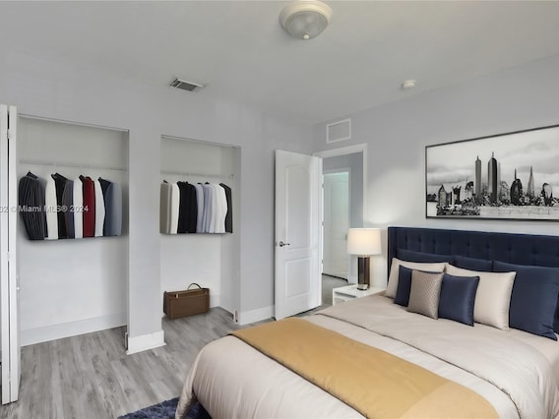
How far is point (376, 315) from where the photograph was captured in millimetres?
2485

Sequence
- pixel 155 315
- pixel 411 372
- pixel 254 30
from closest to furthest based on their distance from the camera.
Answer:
pixel 411 372 < pixel 254 30 < pixel 155 315

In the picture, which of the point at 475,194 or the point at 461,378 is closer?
the point at 461,378

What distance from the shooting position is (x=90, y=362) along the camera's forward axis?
9.40 feet

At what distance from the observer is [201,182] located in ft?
14.1

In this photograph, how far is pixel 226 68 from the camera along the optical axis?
2810 mm

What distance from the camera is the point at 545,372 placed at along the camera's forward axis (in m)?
1.82

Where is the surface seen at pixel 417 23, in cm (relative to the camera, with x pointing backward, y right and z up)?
(-211, 89, 120)

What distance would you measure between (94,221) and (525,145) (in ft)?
13.0

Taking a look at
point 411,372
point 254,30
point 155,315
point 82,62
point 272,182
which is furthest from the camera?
point 272,182

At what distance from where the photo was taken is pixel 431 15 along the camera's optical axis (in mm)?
2025

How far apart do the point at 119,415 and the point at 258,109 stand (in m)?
3.20

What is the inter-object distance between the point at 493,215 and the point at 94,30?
134 inches

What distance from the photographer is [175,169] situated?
4.14 meters

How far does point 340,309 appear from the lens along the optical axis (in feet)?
8.65

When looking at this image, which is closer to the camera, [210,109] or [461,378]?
[461,378]

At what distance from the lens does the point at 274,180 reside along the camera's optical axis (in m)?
4.09

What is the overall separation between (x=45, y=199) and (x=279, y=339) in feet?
8.69

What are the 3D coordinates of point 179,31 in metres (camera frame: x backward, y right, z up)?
(-2.24, -0.69, 1.22)

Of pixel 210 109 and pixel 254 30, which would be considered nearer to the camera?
pixel 254 30

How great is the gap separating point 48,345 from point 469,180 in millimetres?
4326

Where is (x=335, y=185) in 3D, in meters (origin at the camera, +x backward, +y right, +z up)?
(-6.55, 1.11, 0.48)

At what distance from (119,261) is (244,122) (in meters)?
2.16
